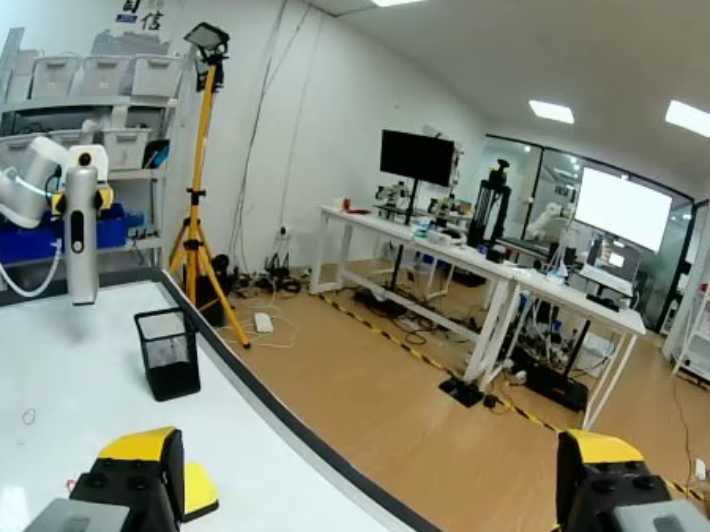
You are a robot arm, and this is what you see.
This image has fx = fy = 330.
Which has the larger depth value, point [428, 71] or point [201, 141]?
Answer:
point [428, 71]
Which has the larger depth value, point [111, 280] or point [597, 251]?
Answer:
point [597, 251]
Which has the larger depth value, point [415, 348] or point [458, 389]?
Answer:
point [415, 348]
Measure point [415, 348] to point [428, 71], straight line. Report lengths in m.
Answer:
3.6 m
depth from camera for point [600, 101]
Report lengths in m.
Answer:
2.7 m
